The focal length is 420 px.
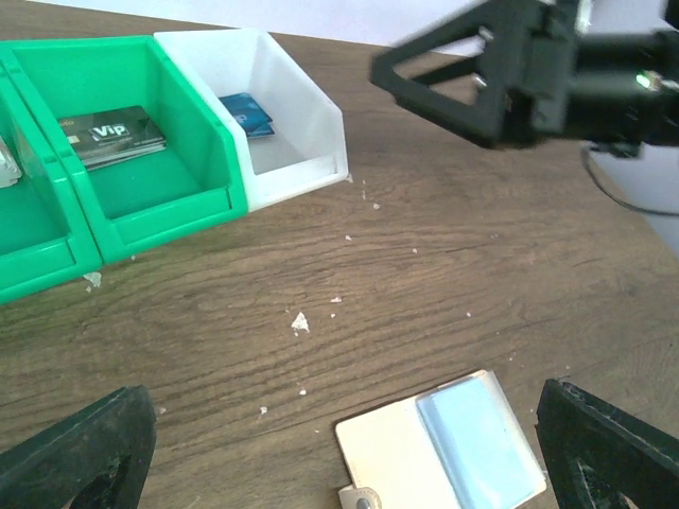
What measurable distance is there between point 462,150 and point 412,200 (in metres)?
0.158

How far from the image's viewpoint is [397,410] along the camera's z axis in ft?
1.089

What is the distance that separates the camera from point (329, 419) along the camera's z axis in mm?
315

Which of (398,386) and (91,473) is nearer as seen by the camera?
(91,473)

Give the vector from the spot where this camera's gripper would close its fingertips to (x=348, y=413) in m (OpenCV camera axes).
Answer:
(0.003, 0.086, 0.227)

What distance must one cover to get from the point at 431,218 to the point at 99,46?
361 mm

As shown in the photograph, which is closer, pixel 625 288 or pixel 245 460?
pixel 245 460

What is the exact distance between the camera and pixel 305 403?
31.5cm

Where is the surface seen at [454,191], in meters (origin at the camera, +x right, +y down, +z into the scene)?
(0.141, -0.085, 0.528)

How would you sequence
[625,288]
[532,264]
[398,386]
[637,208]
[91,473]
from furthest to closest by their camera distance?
[637,208]
[625,288]
[532,264]
[398,386]
[91,473]

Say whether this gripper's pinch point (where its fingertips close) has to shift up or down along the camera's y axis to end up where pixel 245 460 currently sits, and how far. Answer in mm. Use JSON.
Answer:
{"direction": "down", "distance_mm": 103}

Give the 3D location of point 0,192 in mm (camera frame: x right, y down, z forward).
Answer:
(-269, -51, 322)

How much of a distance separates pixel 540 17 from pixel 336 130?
236 millimetres

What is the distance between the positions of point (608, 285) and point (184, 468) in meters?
0.523

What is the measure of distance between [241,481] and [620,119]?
1.013ft

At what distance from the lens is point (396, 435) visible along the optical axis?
0.321 meters

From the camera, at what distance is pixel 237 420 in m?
0.293

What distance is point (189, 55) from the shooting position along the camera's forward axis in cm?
40.3

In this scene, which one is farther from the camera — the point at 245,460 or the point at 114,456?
the point at 245,460

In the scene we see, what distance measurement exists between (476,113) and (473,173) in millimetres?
383

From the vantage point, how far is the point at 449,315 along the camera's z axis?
1.349 feet

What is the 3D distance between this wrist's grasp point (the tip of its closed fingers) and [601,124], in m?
0.207

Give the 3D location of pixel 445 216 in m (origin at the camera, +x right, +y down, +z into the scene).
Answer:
(0.120, -0.049, 0.494)

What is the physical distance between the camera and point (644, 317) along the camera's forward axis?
1.693 ft

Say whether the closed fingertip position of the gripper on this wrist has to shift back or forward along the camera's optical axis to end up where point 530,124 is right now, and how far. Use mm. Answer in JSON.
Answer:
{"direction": "forward", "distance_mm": 107}

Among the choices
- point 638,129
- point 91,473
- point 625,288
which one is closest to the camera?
point 91,473

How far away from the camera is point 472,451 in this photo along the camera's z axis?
1.082 ft
